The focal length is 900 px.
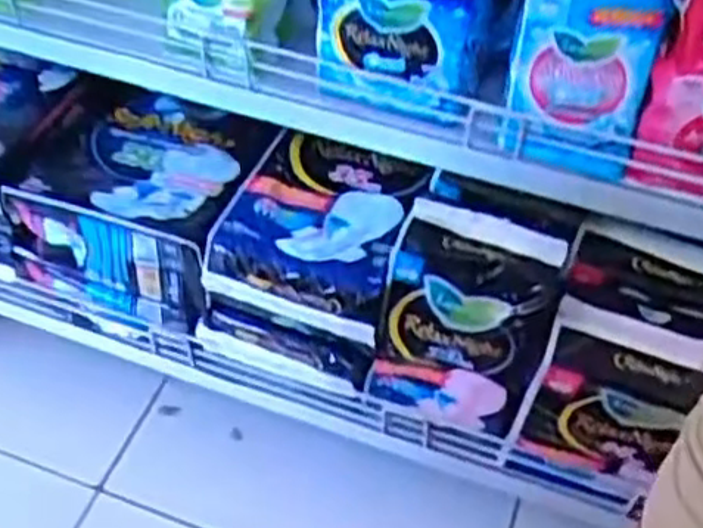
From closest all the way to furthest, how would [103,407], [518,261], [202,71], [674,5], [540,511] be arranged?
[674,5], [518,261], [202,71], [540,511], [103,407]

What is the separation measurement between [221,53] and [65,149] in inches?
6.76

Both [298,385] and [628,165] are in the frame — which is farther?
[298,385]

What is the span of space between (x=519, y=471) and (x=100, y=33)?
517 mm

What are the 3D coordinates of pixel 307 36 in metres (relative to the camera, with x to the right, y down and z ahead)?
(-0.039, -0.200, 0.789)

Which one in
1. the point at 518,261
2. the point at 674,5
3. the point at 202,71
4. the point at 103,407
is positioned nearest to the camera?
the point at 674,5

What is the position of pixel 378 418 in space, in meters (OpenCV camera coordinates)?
(0.023, 0.136, 0.806)

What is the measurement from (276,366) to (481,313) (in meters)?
0.209

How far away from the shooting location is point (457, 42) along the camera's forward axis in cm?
65.1

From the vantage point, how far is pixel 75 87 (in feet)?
2.725

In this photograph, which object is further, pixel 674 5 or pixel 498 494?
pixel 498 494

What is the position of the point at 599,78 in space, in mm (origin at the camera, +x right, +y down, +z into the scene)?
(175, -131, 642)

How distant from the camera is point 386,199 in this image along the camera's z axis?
29.45 inches

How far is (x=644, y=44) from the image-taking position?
620 mm

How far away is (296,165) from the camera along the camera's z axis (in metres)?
0.803

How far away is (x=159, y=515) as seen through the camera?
896mm

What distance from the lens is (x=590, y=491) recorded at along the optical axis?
776mm

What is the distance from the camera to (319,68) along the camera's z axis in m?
0.712

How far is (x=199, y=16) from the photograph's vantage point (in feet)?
2.319

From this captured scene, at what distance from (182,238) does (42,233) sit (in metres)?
0.145

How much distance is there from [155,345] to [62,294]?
0.327 feet

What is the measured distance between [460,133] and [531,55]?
92mm
